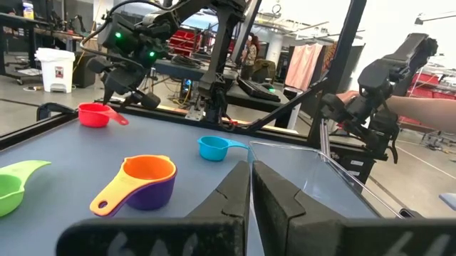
- If something is placed just left of the handle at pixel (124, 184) in the picture, is it on the side of the handle that faces the blue cup at pixel (211, 153)?
= no
- After the wrist spins the camera half a turn around its viewing axis, where would the blue cup at pixel (211, 153) be relative to the handle: left or right?
= left
- Would the green cup at pixel (16, 173) be right of centre in a horizontally flipped copy of this image?
= yes
- Placing a thin print of this photo face down on a lightbox and looking down through the paper, which side would the green cup at pixel (16, 173) appear on: right or left?
= right
